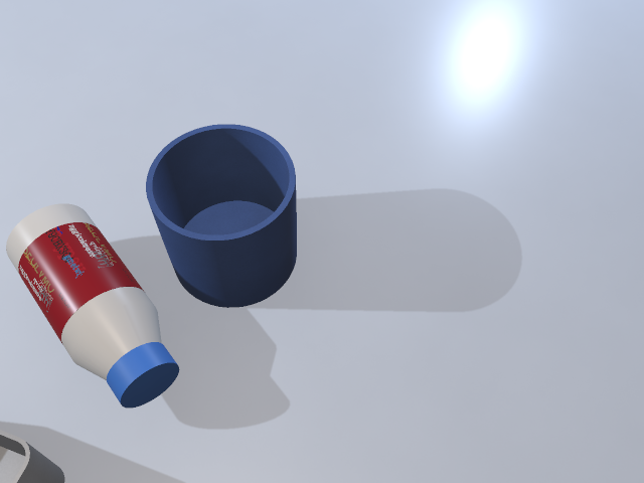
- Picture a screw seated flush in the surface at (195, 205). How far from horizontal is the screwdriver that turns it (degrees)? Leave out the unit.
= 1
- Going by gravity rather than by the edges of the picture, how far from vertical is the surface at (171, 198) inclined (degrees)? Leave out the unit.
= 1
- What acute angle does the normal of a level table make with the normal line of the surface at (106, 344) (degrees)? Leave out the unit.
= 32
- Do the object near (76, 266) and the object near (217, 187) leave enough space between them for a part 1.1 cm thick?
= yes
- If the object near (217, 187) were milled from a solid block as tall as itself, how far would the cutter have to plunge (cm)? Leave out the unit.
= 6.0
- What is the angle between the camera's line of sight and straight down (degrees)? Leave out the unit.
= 33
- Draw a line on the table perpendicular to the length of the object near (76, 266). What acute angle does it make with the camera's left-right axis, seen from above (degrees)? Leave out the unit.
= 40
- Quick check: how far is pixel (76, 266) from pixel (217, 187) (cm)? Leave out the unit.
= 9.1
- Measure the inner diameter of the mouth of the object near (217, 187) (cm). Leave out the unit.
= 6.5
